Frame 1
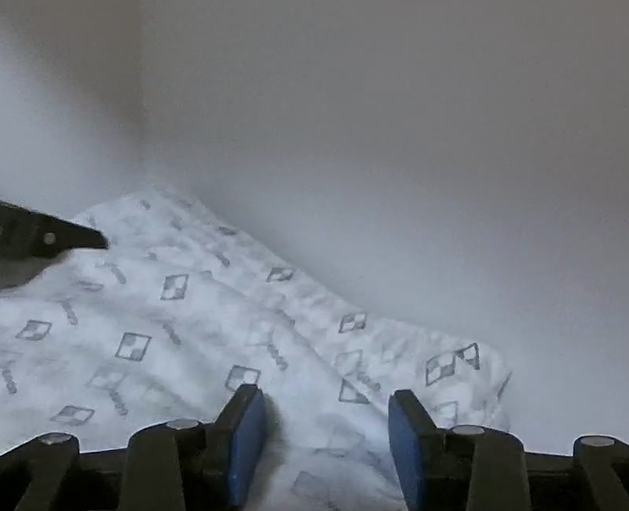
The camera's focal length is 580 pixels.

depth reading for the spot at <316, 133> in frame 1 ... 0.206 m
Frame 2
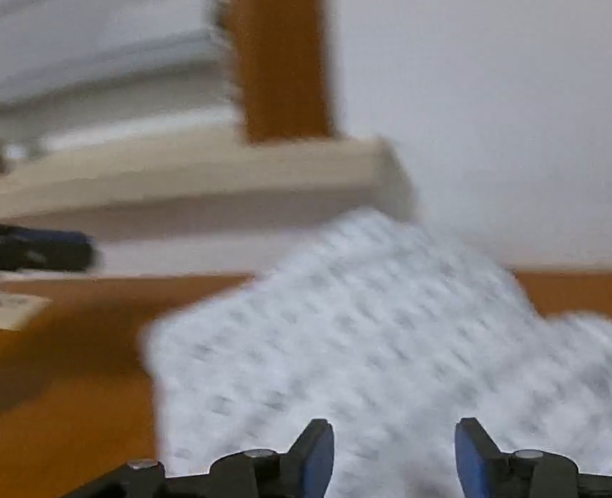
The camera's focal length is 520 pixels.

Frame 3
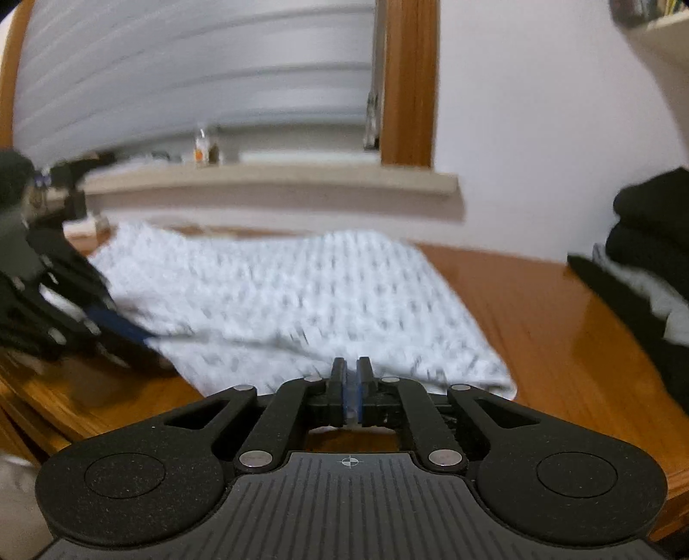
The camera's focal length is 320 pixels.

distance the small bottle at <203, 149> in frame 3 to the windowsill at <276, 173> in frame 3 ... 0.195 m
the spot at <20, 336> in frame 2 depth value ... 0.414 m
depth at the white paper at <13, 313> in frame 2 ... 0.457 m
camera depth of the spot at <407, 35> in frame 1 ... 0.166 m
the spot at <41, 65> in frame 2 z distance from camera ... 0.506 m
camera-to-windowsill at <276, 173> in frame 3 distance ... 0.461 m
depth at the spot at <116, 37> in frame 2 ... 0.480 m
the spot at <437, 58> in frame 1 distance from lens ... 0.159 m
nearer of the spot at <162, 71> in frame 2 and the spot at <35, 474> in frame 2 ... The spot at <35, 474> in frame 2
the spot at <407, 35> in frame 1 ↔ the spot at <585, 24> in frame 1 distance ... 0.059 m
